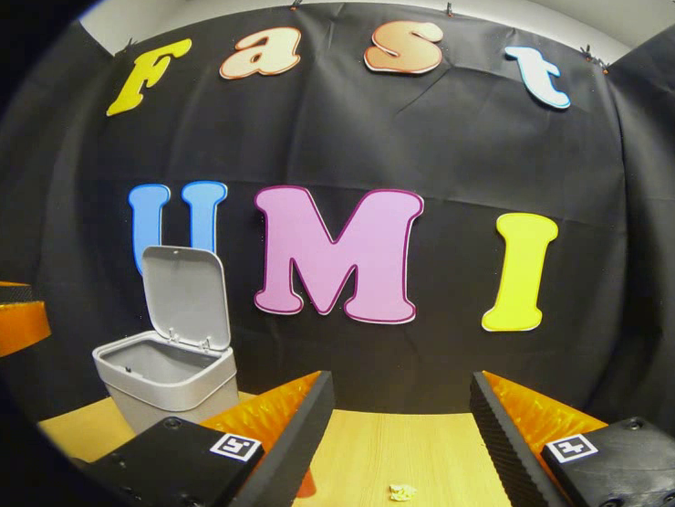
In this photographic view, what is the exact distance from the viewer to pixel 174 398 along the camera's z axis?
298mm

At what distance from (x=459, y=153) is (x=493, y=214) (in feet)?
0.607

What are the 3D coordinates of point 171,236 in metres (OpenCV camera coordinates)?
(-0.443, -0.050, 0.673)

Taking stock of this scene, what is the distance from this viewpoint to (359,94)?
0.630 m

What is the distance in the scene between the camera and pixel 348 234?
617 mm

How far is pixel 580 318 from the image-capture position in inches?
22.18

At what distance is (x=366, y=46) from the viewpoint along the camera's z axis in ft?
2.105

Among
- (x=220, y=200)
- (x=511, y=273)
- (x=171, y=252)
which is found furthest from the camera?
(x=220, y=200)

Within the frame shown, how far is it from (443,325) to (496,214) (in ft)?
1.050

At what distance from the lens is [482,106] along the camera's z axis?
0.601 m

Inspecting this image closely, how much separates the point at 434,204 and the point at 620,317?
71.5cm

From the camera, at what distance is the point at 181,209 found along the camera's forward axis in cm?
66.7

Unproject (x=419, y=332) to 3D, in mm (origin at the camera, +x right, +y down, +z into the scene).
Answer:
(181, 207, 620)

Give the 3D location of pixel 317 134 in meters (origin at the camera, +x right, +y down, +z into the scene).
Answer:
(-0.057, -0.314, 0.633)

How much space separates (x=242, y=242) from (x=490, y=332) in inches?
24.96

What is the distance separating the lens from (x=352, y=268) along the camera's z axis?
621mm

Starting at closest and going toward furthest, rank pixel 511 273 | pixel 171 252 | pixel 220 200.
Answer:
pixel 171 252 < pixel 511 273 < pixel 220 200

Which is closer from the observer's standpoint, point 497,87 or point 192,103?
point 497,87

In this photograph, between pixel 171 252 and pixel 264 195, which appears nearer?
pixel 171 252

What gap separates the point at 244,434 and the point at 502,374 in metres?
0.739

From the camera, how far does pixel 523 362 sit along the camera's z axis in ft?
1.927

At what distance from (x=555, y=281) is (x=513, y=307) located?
14.4 cm
